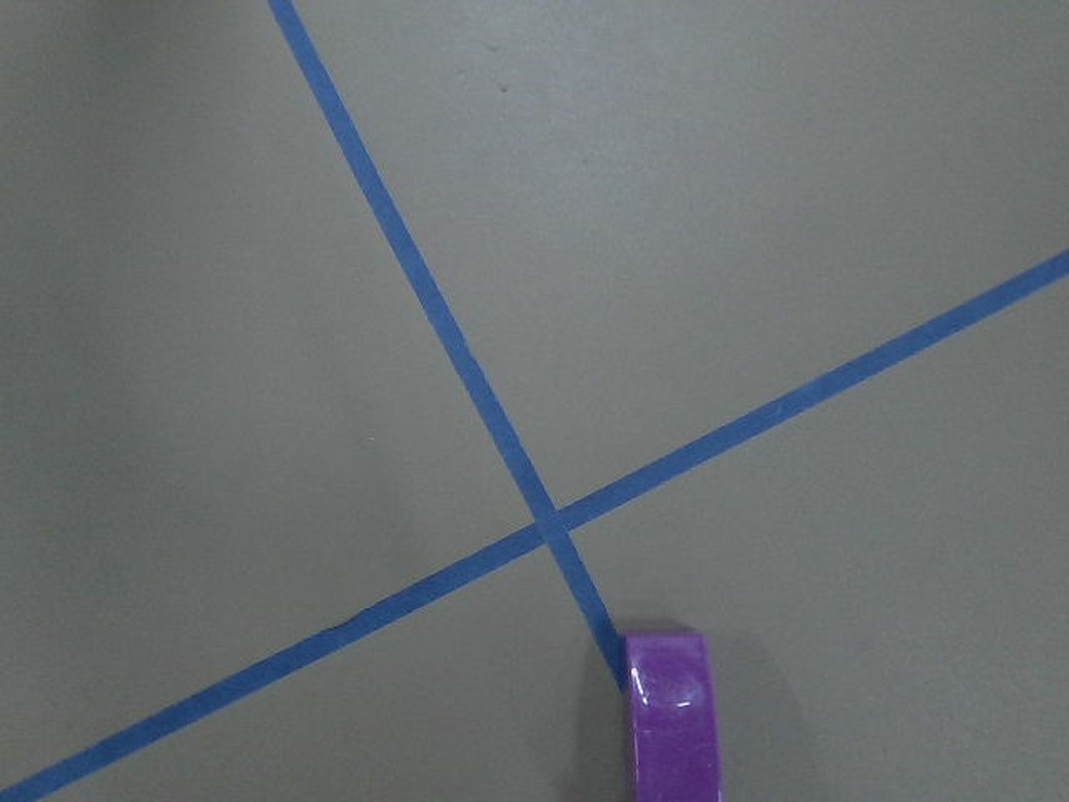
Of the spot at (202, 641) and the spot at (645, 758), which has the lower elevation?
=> The spot at (202, 641).
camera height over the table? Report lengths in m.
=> ~0.328 meters.
